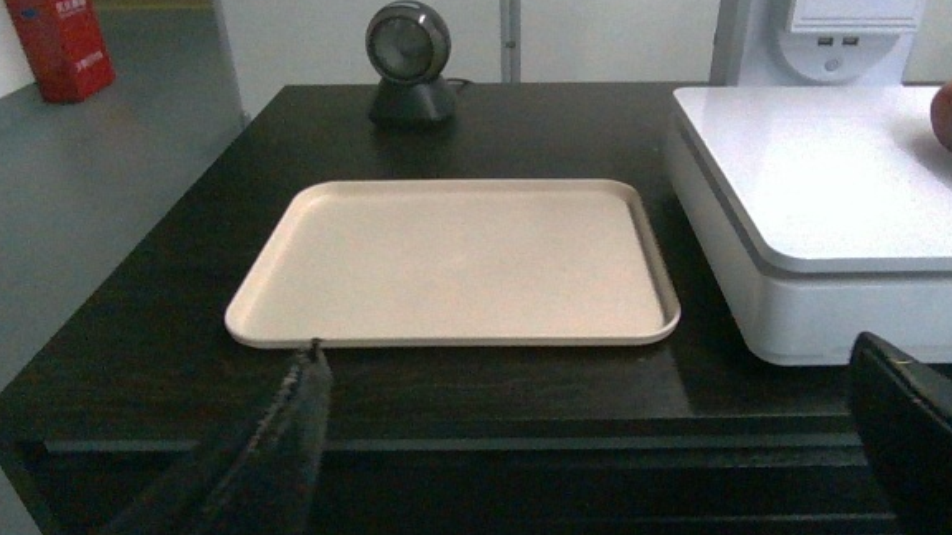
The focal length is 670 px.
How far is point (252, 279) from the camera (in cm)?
47.7
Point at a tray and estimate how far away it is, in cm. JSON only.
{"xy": [367, 261], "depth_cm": 51.5}
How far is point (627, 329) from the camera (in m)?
0.440
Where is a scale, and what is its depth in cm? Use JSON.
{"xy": [815, 4], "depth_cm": 59.9}
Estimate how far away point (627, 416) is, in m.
0.380
